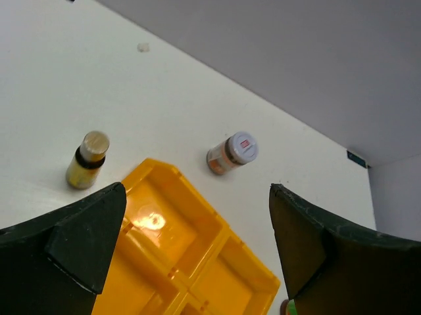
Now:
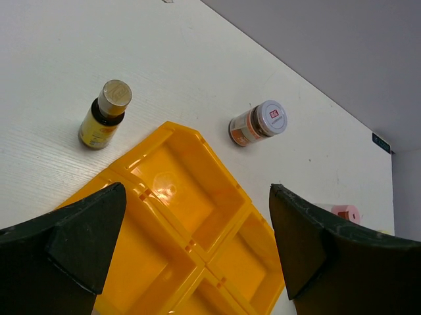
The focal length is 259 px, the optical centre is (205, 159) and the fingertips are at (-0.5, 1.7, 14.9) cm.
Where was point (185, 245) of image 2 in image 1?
[167, 272]
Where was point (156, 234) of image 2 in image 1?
[140, 264]
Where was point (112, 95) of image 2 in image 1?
[92, 144]
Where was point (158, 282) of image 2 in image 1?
[146, 310]
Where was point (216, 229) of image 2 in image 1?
[197, 255]
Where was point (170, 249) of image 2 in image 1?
[154, 277]
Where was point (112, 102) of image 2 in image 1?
[93, 150]
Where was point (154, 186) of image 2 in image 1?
[138, 218]
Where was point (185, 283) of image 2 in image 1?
[169, 309]
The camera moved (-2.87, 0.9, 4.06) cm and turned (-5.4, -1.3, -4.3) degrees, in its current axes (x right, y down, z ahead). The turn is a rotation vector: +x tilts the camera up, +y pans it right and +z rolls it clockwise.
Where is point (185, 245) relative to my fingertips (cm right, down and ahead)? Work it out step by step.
Match in image 1: (167, 272)
Lens distortion: small
Without the rotation = (167, 272) rotated by (5.4, 1.3, 4.3) degrees = (167, 241)
Shift in x = 167 - 185 = -18 px
Pixels from centre = 167 - 205 = -38 px
Depth = (focal length * move right - pixels from centre * move ahead) / shift = (259 * (-2.87) - (-38) * 4.06) / (-18) = (-743.33 - (-154.28)) / (-18) = -589.05 / (-18) = 32.7 cm
Right of the camera = (x - centre x) * depth / focal length = (185 - 205) * 32.7 / 259 = -2.5 cm
Down from the camera = (y - centre y) * depth / focal length = (245 - 159) * 32.7 / 259 = 10.9 cm
Offset = (right, down, depth) - fingertips = (-2.5, 10.9, 32.7) - (-0.5, 1.7, 14.9) = (-2.0, 9.2, 17.8) cm
Between the fingers? no
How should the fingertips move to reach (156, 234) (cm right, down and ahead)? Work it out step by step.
Match in image 1: (140, 264)
Lens distortion: small
Without the rotation = (140, 264) rotated by (5.4, 1.3, 4.3) degrees = (142, 231)
Shift in x = 142 - 156 = -14 px
Pixels from centre = 142 - 205 = -63 px
Depth = (focal length * move right - pixels from centre * move ahead) / shift = (259 * (-2.87) - (-63) * 4.06) / (-14) = (-743.33 - (-255.78)) / (-14) = -487.55 / (-14) = 34.8 cm
Right of the camera = (x - centre x) * depth / focal length = (156 - 205) * 34.8 / 259 = -6.6 cm
Down from the camera = (y - centre y) * depth / focal length = (234 - 159) * 34.8 / 259 = 10.1 cm
Offset = (right, down, depth) - fingertips = (-6.6, 10.1, 34.8) - (-0.5, 1.7, 14.9) = (-6.1, 8.4, 19.9) cm
Between the fingers? no
